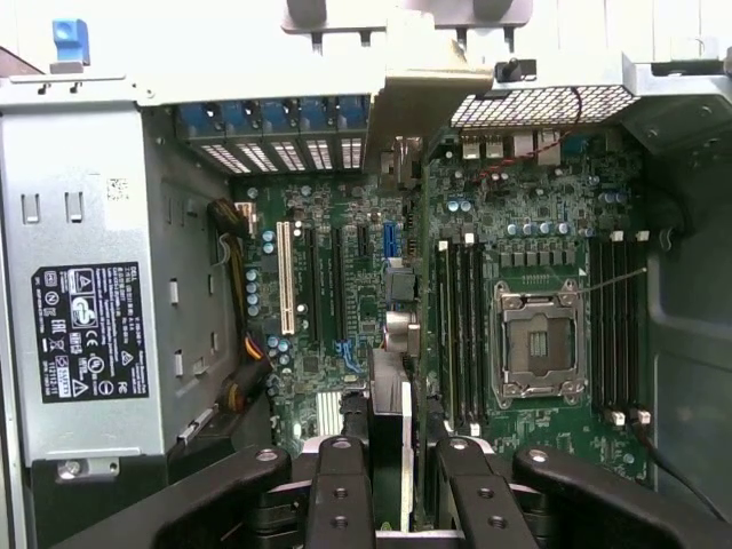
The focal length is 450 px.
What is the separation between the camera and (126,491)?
0.698 feet

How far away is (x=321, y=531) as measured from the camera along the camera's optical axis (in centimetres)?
7.8

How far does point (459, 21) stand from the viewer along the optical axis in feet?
1.20

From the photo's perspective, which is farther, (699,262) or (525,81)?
(699,262)

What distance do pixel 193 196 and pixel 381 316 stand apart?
16.5 cm

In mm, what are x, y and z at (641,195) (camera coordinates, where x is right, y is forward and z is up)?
(222, 358, 68)

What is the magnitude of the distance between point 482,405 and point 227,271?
224 millimetres

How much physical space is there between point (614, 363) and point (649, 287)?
0.220ft

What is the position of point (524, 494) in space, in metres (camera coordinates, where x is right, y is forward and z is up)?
(0.038, 0.107, -0.051)

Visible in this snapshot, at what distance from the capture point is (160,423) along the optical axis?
0.21m

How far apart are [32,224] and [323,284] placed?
7.62 inches

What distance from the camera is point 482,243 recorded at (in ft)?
1.17

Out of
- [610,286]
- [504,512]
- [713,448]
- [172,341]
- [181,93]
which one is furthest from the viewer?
[610,286]

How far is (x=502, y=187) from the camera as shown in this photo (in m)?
0.35

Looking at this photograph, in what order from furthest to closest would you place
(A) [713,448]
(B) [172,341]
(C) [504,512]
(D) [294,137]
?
(A) [713,448], (D) [294,137], (B) [172,341], (C) [504,512]

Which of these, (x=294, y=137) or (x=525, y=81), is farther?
(x=294, y=137)

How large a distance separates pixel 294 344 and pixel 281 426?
6.6 centimetres

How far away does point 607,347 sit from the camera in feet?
1.18

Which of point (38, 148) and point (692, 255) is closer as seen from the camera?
point (38, 148)

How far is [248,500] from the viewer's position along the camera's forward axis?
4.00 inches

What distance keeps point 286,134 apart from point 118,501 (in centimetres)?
20.3

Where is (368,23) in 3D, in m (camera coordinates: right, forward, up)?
(0.003, 0.364, 0.209)

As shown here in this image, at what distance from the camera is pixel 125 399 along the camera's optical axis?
0.21 metres
